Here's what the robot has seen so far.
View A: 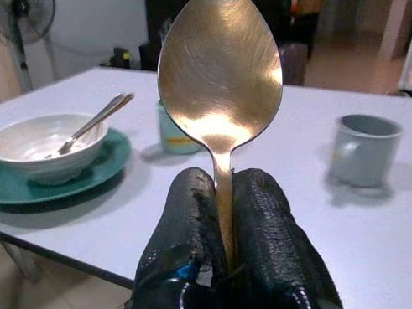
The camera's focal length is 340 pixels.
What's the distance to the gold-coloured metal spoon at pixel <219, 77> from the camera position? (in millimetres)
121mm

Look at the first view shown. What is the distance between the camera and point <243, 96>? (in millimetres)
120mm

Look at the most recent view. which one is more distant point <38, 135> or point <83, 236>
point <38, 135>

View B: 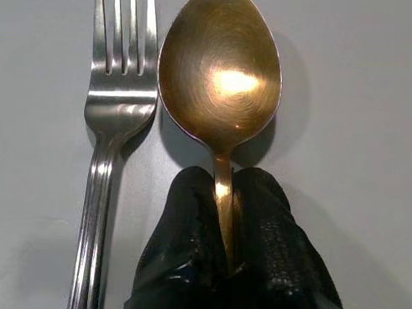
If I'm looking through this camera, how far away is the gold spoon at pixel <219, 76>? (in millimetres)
109mm

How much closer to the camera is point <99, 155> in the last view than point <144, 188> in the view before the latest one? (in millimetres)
354mm

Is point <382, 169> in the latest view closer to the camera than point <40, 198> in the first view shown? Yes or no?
yes

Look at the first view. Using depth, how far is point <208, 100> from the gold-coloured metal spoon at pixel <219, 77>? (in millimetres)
9mm

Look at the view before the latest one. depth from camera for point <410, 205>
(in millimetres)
429mm

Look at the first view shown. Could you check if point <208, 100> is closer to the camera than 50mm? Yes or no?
no

